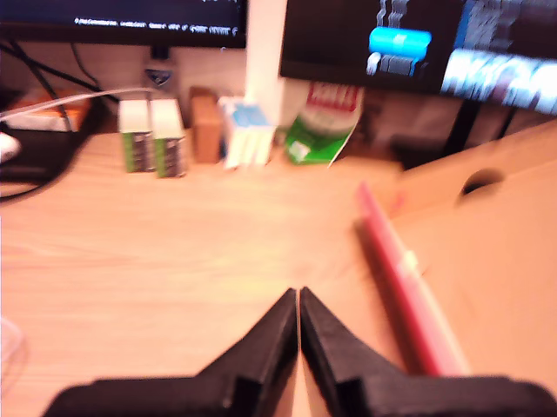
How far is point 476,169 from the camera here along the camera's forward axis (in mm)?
414

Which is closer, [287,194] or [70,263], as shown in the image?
[70,263]

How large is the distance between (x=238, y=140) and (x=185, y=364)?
30.1cm

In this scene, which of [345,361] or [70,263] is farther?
[70,263]

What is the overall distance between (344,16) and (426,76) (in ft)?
0.39

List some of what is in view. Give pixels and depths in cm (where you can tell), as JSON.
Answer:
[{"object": "green packet", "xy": [318, 134], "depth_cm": 56.0}, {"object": "brown cardboard panel", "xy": [487, 252]}]

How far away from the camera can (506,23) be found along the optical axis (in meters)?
0.43

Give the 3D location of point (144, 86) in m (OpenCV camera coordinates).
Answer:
(-0.201, -0.183, 0.553)

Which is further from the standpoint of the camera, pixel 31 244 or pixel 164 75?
pixel 164 75

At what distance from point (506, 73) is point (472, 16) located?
0.08m

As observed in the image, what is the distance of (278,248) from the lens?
1.354ft

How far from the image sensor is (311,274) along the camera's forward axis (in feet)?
1.25

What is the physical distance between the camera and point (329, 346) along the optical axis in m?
0.09

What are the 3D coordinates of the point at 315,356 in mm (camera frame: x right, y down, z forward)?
(6, 34, 95)

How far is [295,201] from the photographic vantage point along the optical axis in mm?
510

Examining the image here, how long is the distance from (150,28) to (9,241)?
0.27m

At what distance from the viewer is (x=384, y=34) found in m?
0.44

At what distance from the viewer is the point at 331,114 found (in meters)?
0.54
